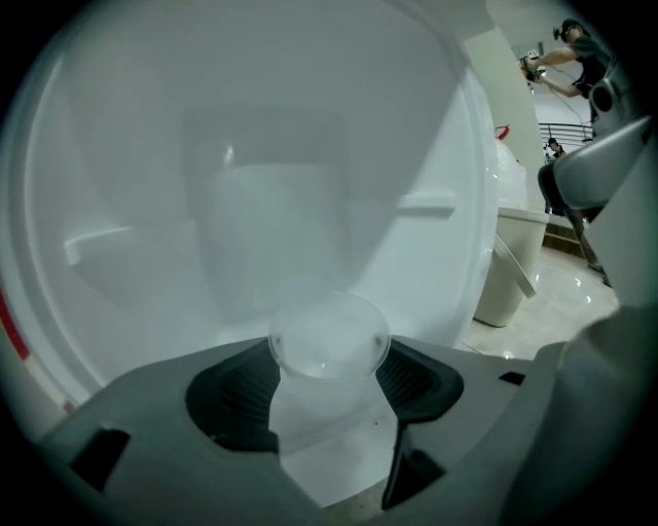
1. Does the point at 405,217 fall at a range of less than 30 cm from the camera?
yes
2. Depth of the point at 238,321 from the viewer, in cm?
17.7 cm.
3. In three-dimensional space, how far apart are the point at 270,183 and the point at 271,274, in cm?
The distance is about 10.9 cm.
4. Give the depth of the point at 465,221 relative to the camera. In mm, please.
Its depth is about 93 mm.
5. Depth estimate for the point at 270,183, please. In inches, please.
Close to 6.3 in.
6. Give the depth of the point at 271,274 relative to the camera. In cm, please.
18.6 cm, roughly.
